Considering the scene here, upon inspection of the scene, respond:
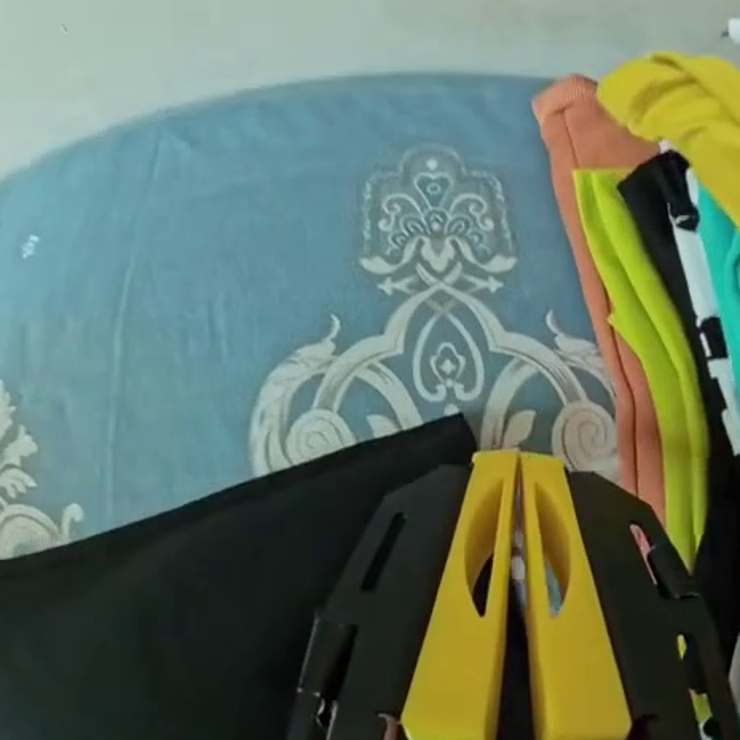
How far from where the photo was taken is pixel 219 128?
0.445m

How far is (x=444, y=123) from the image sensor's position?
1.333 ft

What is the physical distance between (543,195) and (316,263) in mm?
196

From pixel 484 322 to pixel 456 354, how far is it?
0.106 feet

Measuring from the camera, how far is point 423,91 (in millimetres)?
428

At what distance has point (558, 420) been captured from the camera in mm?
290

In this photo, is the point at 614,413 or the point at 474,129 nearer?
the point at 614,413

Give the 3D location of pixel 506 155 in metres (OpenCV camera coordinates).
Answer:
(0.109, -0.200, 0.382)

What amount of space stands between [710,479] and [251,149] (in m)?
0.467

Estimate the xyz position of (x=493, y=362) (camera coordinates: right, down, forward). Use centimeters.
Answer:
(8.6, -0.7, 31.3)

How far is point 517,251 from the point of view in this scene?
343 millimetres

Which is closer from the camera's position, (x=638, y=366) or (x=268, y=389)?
(x=638, y=366)

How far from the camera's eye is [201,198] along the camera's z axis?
0.411m

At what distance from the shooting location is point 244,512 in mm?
302

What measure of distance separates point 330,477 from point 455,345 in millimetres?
126

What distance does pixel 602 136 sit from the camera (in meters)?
0.292

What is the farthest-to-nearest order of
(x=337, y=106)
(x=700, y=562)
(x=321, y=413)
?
(x=337, y=106), (x=321, y=413), (x=700, y=562)

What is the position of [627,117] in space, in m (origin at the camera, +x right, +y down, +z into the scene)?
(0.124, -0.145, 0.201)

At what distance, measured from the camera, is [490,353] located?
0.316 meters

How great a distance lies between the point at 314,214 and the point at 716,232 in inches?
11.93

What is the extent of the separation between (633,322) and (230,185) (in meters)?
0.362

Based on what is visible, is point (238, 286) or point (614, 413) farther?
point (238, 286)

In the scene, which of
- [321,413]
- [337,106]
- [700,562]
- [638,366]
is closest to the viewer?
[700,562]
